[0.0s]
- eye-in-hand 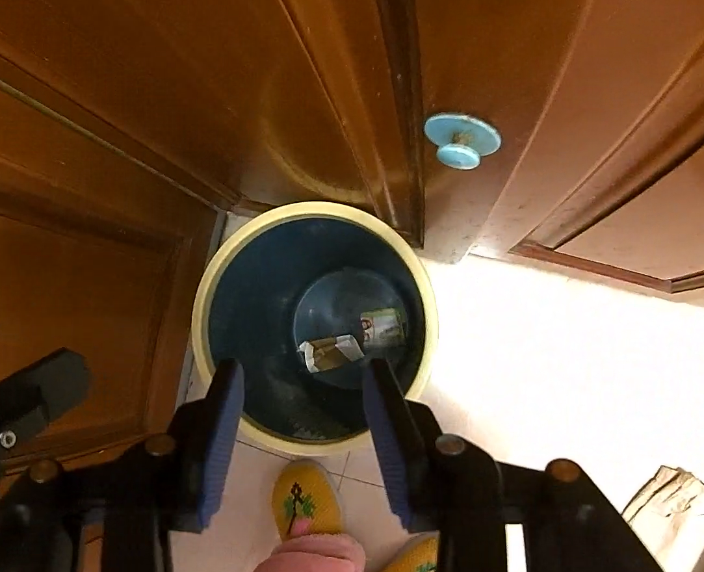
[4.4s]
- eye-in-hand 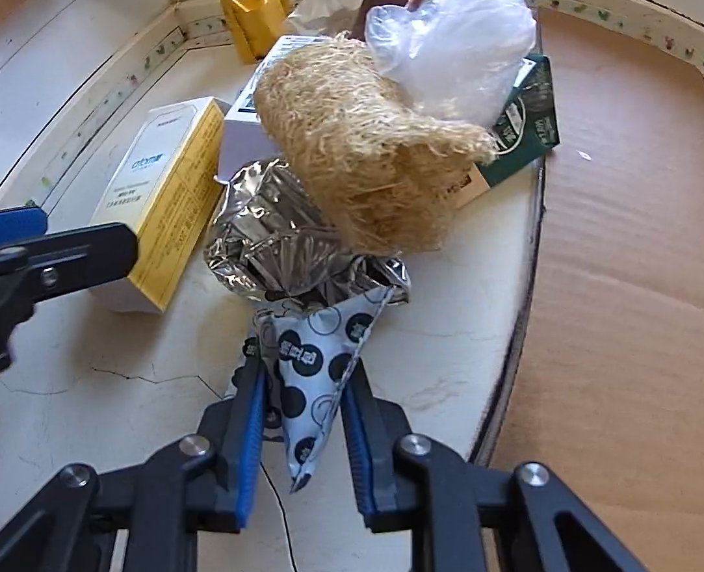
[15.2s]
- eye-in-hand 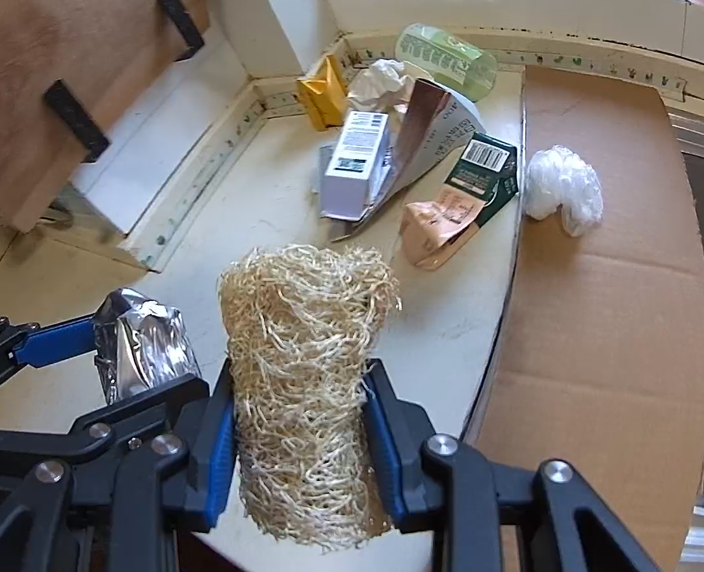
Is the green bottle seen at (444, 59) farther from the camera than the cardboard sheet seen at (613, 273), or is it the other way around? I think the green bottle.
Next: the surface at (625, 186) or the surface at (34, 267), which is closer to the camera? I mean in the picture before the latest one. It looks like the surface at (34, 267) is nearer.
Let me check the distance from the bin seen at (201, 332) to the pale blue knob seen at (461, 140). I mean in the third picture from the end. The distance is about 31.6 cm.
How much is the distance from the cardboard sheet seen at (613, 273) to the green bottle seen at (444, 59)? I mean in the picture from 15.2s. roughly 26.1 cm
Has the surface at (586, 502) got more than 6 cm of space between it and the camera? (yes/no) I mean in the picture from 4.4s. yes
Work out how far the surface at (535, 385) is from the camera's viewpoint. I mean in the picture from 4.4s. Around 14.2 cm.
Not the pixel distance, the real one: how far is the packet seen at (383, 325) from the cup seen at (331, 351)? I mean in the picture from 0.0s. Just about 8.5 cm.
